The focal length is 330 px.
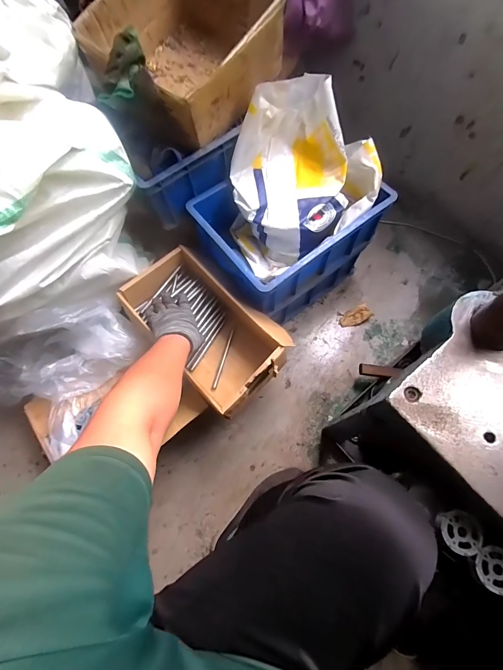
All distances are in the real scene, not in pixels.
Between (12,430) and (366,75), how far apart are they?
4.580ft

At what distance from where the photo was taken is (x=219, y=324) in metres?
0.815

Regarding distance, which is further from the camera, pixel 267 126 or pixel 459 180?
pixel 459 180

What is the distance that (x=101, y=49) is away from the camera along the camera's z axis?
24.70 inches

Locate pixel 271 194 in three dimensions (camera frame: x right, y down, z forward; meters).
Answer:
(0.046, -0.325, 0.765)

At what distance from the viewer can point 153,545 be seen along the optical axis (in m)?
0.743

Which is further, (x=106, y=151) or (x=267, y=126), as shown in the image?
(x=267, y=126)

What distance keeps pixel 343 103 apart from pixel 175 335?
0.962m

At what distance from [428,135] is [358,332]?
1.974 ft

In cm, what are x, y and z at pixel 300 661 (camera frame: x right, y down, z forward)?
(4.8, 32.0, 32.3)

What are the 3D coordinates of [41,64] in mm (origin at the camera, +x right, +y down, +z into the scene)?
(-357, -462, 563)

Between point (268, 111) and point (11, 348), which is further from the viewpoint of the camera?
point (11, 348)

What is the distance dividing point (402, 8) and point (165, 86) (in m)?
0.606

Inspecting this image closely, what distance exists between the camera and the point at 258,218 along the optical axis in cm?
75.9

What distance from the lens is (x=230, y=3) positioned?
2.219 ft

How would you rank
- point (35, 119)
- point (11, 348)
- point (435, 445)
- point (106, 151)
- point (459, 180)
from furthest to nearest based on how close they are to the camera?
point (459, 180) > point (11, 348) > point (106, 151) > point (35, 119) > point (435, 445)

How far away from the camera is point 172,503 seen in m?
0.779

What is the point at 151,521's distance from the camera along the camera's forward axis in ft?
2.508

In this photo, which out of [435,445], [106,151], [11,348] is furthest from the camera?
[11,348]

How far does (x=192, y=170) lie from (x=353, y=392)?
660 mm

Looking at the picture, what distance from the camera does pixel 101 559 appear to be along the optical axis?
8.54 inches

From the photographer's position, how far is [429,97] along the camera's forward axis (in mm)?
884

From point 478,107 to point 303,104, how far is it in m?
0.447
